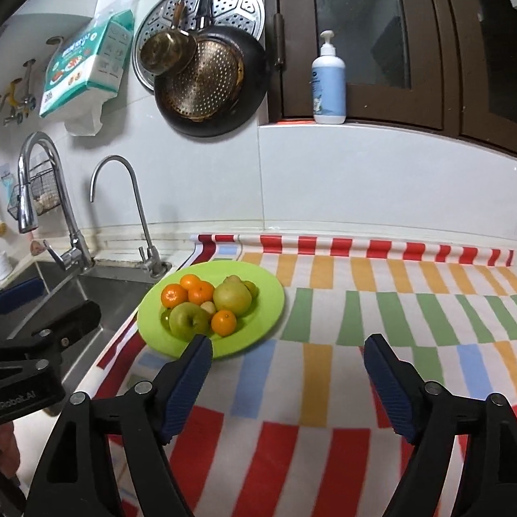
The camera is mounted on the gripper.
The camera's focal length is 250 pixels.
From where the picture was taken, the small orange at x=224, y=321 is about 11.5 inches away.
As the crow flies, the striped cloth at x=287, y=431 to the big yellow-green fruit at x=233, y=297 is 7.0 inches.
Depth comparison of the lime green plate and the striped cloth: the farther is the lime green plate.
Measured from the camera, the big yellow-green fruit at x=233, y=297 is 12.4 inches away.
